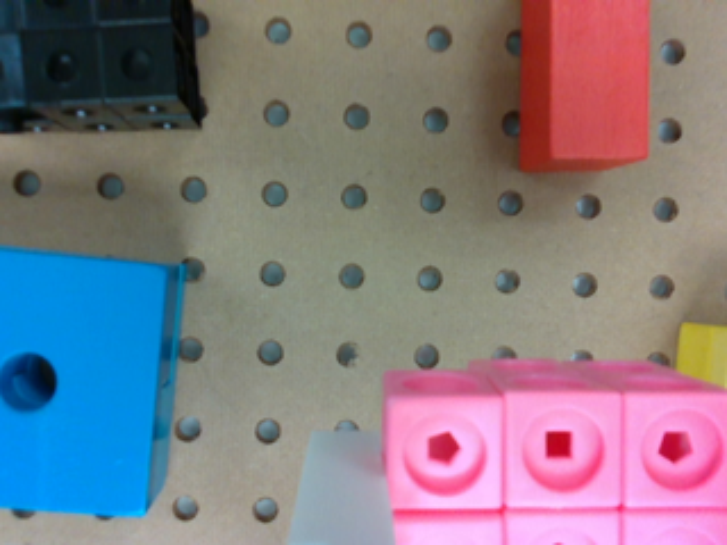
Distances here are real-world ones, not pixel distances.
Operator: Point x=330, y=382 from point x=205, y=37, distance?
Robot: roughly 116 mm
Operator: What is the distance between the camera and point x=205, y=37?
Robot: roughly 219 mm
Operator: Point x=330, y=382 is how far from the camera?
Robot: roughly 225 mm
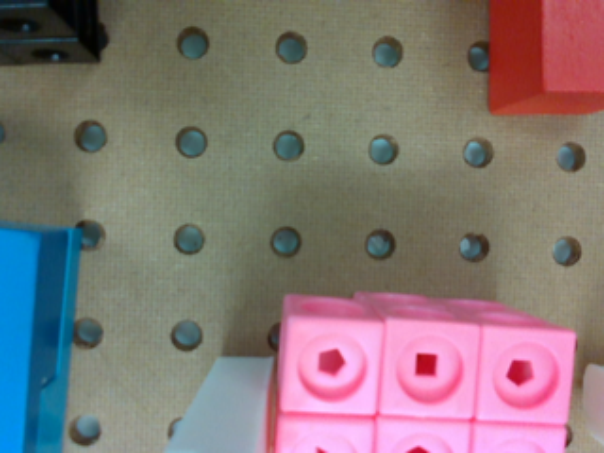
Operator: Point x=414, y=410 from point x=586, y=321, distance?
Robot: roughly 71 mm
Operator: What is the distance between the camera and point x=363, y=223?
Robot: roughly 155 mm
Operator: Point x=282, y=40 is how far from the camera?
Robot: roughly 153 mm
